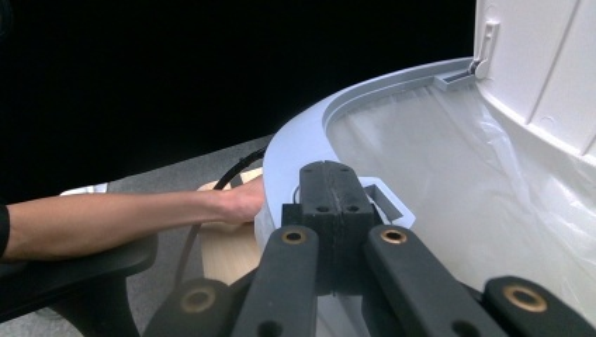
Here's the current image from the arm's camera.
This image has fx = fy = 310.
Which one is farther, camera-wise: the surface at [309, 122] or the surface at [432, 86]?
The surface at [432, 86]
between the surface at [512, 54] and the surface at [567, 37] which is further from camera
The surface at [512, 54]
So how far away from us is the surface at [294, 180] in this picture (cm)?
Roughly 13.7 cm
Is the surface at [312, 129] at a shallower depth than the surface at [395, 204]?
No
